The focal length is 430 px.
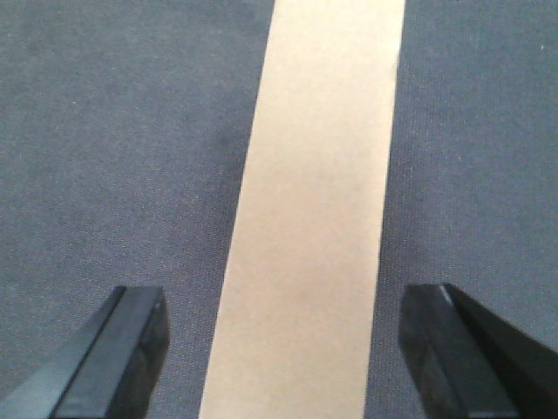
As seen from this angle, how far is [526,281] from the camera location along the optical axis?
0.305 m

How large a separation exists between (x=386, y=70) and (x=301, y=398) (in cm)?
13.0

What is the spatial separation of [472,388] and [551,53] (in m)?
0.359

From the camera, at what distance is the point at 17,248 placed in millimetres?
326

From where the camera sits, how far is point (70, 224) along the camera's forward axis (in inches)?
12.93

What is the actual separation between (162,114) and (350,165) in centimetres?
22.2

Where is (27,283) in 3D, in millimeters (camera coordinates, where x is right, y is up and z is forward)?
(-184, -65, 319)

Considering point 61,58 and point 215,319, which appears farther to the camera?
point 61,58

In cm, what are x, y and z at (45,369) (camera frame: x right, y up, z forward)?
(-4.2, -3.2, 7.8)

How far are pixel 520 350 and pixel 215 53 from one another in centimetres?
33.1

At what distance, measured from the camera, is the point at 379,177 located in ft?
0.546

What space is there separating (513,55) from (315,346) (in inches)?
12.17

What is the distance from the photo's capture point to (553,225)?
314 mm

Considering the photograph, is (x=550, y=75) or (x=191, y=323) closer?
(x=191, y=323)

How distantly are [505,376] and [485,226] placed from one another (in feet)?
0.871

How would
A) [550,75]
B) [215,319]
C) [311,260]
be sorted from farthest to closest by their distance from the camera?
[550,75]
[215,319]
[311,260]

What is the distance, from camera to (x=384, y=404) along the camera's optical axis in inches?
11.43

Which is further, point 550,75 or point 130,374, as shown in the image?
point 550,75

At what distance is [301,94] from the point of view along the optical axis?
0.584 ft

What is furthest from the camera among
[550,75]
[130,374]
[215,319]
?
[550,75]

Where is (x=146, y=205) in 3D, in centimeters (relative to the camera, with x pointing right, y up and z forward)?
(-10.0, -0.8, 33.0)

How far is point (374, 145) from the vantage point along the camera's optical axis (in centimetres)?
17.0

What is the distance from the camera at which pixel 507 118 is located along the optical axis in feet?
1.099
